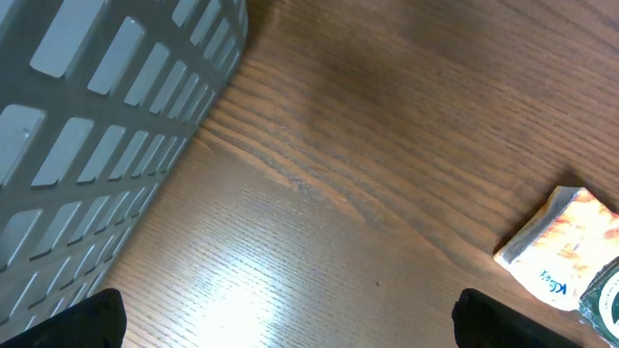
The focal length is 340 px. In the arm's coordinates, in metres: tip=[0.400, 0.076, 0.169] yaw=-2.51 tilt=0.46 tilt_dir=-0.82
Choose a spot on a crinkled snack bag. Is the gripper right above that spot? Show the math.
Crinkled snack bag: at (563, 246)
Going straight down, the gripper lands at: (297, 231)
Offset right in the image ≈ 0.185 m
Offset up in the image ≈ -0.004 m
Image right, in the arm's axes = (cos(yaw), sin(yaw)) = (cos(-2.51), sin(-2.51)) = (-0.807, -0.590)
Image up, in the arm's axes = (-sin(yaw), cos(yaw)) = (0.590, -0.807)
Move = offset right × image right + offset up × image up = 0.185 × (-0.807, -0.590) + (-0.004) × (0.590, -0.807) = (-0.152, -0.106) m
Goal = tip + move = (0.400, 0.076) + (-0.152, -0.106) = (0.248, -0.030) m
Distance to move = √((-0.152)² + (-0.106)²) = 0.185 m
Lined up (within 0.02 m)? 0.185 ≥ 0.02, so no
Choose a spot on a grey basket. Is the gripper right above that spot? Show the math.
Grey basket: at (88, 79)
Going straight down, the gripper lands at: (297, 231)
Offset right in the image ≈ -0.067 m
Offset up in the image ≈ 0.070 m
Image right, in the arm's axes = (cos(yaw), sin(yaw)) = (cos(-2.51), sin(-2.51)) = (-0.807, -0.590)
Image up, in the arm's axes = (-sin(yaw), cos(yaw)) = (0.590, -0.807)
Move = offset right × image right + offset up × image up = -0.067 × (-0.807, -0.590) + 0.070 × (0.590, -0.807) = (0.095, -0.017) m
Goal = tip + move = (0.400, 0.076) + (0.095, -0.017) = (0.495, 0.059) m
Distance to move = √(0.095² + (-0.017)²) = 0.097 m
Lined up (within 0.02 m)? 0.097 ≥ 0.02, so no
